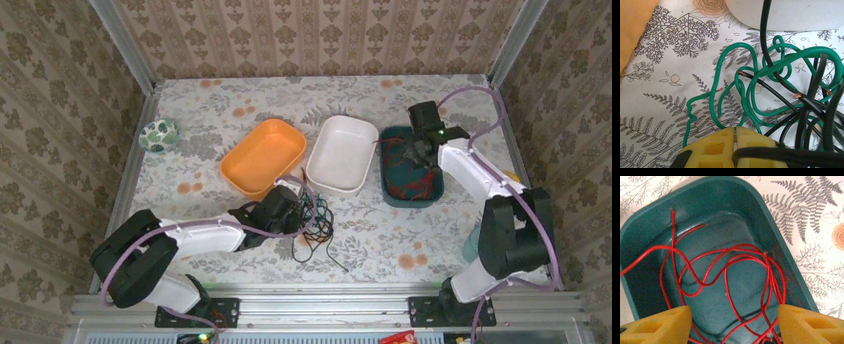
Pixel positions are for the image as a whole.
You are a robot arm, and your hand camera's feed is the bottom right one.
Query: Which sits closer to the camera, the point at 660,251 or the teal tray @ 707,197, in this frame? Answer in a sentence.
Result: From the camera's viewpoint, the closer of the point at 660,251 and the teal tray @ 707,197 is the teal tray @ 707,197.
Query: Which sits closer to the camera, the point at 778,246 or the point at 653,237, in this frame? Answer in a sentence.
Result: From the camera's viewpoint, the closer of the point at 778,246 and the point at 653,237 is the point at 778,246.
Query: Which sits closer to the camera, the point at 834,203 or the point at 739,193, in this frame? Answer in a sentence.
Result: From the camera's viewpoint, the closer of the point at 834,203 and the point at 739,193 is the point at 739,193.
